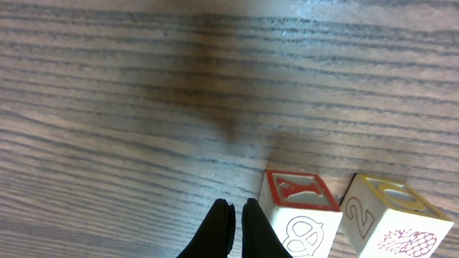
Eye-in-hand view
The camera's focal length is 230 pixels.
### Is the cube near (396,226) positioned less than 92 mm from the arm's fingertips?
yep

